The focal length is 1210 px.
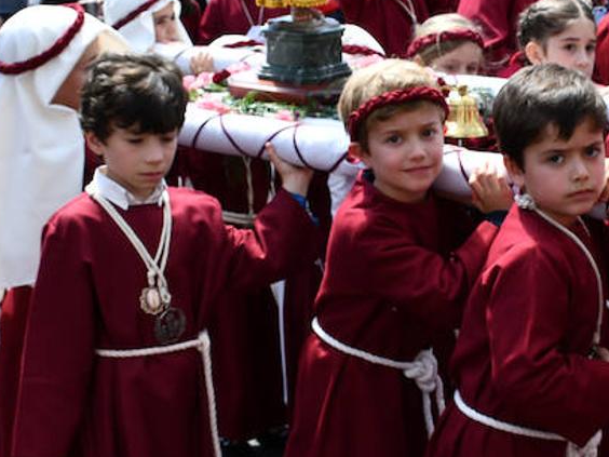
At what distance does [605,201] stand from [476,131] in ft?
1.98

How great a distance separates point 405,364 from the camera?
10.1 ft

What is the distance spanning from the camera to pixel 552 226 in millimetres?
2703

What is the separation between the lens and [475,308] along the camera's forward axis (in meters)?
2.75

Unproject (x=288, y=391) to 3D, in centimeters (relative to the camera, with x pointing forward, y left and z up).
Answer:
(444, 5, -59)

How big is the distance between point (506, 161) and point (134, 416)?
3.81 ft

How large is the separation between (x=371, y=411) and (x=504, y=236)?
2.10 ft

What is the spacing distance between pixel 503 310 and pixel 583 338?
261 mm

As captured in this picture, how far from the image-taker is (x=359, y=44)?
471cm

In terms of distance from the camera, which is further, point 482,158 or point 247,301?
point 247,301

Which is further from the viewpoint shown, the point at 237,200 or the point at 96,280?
the point at 237,200

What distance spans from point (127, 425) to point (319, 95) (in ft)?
4.11

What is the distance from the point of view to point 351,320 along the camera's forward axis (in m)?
3.09

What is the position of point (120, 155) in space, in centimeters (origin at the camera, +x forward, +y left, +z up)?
(315, 47, 19)

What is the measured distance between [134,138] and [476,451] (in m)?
1.17

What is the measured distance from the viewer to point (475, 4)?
5171mm

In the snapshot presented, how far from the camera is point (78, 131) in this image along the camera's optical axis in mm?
3589

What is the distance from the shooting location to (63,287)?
314cm

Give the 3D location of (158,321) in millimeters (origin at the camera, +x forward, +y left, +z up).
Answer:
(3183, 374, -239)

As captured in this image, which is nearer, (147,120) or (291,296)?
(147,120)

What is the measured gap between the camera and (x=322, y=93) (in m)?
3.85
